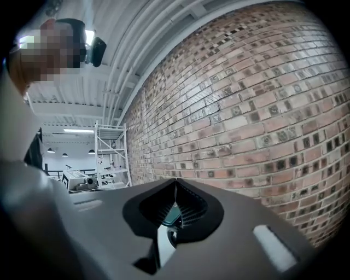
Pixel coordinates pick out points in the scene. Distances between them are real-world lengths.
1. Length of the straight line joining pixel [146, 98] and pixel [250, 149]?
122.3 centimetres
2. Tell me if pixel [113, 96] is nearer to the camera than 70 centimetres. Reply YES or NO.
NO
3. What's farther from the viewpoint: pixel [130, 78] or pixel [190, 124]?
pixel [130, 78]
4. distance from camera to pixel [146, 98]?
104.1 centimetres
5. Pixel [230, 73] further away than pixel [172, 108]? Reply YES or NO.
NO
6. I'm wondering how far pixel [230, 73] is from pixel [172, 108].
49.5 centimetres
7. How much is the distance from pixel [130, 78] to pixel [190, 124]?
179.1 centimetres
